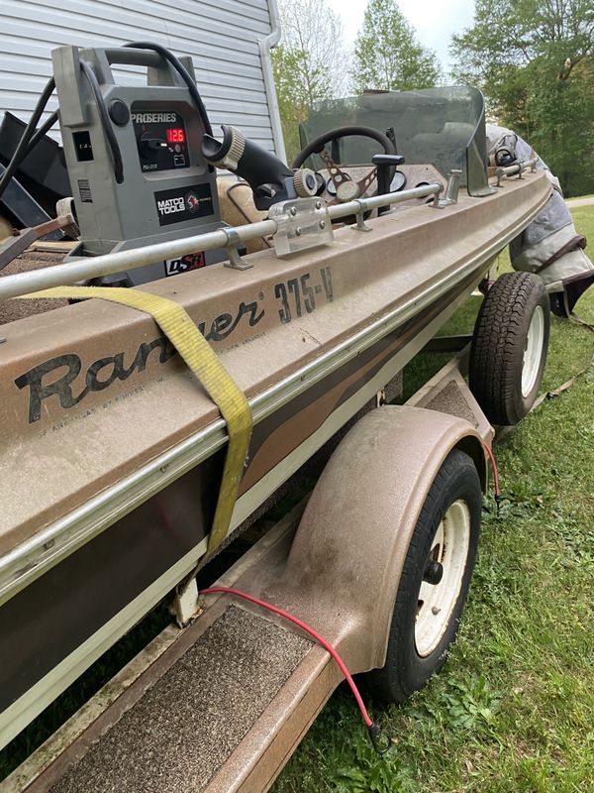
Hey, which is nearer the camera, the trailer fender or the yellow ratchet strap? the yellow ratchet strap
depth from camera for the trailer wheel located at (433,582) 2.00 m
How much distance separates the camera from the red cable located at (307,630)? 1.70 m
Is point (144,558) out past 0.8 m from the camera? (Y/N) Y
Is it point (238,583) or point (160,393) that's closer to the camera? point (160,393)
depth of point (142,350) 1.41 m
